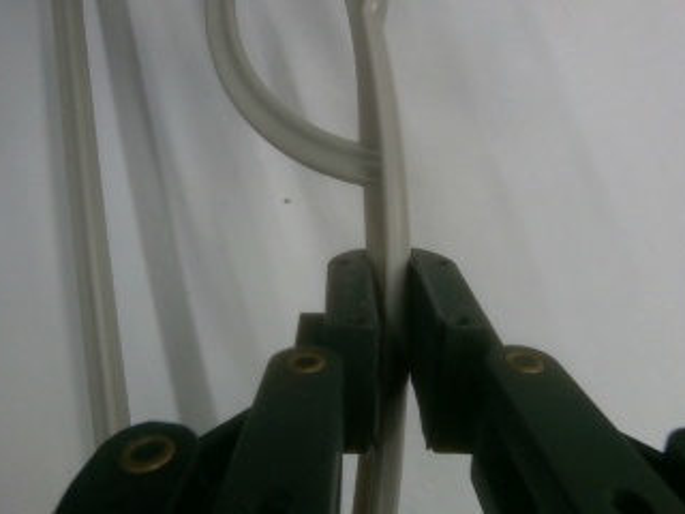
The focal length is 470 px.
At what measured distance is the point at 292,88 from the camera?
20.4 cm

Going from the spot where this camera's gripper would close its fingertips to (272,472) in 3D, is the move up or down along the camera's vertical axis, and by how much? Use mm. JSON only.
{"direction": "down", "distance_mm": 17}

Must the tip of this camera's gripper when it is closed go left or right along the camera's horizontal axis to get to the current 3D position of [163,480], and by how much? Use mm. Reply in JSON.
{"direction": "left", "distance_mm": 29}

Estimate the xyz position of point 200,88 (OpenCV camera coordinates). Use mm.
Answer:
(-59, -69, 192)

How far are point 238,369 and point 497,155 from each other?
15.8cm

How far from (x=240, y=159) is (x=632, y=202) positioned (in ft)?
0.682

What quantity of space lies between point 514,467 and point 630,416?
0.198 meters

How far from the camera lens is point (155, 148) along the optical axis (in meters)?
0.181

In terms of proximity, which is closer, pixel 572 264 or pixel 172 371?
pixel 172 371

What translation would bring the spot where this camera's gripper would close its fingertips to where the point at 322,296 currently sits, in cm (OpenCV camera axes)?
(-1.7, 0.9, 7.5)

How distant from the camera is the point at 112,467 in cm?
5.3

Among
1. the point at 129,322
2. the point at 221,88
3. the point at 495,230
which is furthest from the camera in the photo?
the point at 495,230

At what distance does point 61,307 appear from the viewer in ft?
0.522

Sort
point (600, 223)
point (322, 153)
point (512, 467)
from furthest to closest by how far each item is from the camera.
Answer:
point (600, 223)
point (322, 153)
point (512, 467)

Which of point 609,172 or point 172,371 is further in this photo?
point 609,172

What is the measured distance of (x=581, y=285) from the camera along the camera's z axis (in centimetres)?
22.7

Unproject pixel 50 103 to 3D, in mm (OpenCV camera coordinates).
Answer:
(-109, -57, 173)

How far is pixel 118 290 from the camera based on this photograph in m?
0.166

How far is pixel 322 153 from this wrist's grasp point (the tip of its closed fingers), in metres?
0.037

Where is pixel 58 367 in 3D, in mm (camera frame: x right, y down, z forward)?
(-95, 37, 155)

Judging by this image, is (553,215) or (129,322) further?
(553,215)

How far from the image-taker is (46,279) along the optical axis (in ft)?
0.523

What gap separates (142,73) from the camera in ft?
0.609

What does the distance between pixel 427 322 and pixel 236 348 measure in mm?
107

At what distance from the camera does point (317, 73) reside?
0.688ft

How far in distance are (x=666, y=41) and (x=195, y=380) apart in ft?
1.107

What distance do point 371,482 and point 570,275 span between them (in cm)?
17.4
